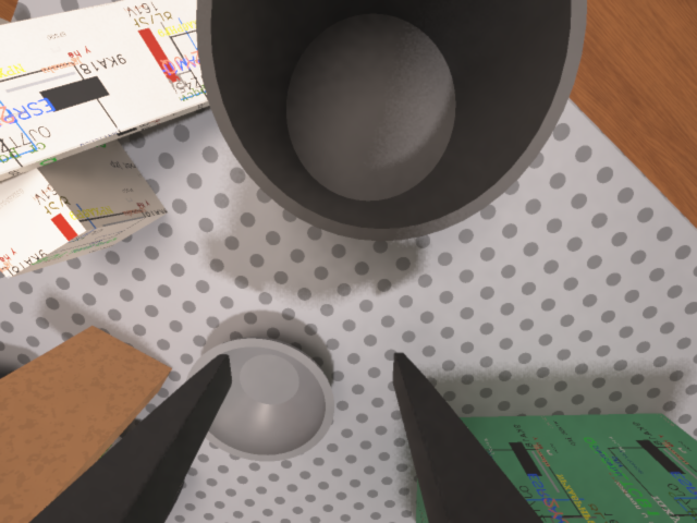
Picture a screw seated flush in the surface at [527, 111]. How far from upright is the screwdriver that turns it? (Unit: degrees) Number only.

90

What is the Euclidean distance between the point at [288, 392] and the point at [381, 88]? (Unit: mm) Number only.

179

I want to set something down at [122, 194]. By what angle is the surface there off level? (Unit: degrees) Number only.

90

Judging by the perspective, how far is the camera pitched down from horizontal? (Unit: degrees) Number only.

73

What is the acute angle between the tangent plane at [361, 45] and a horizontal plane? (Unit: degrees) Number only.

0

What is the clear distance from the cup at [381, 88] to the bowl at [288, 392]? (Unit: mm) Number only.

76

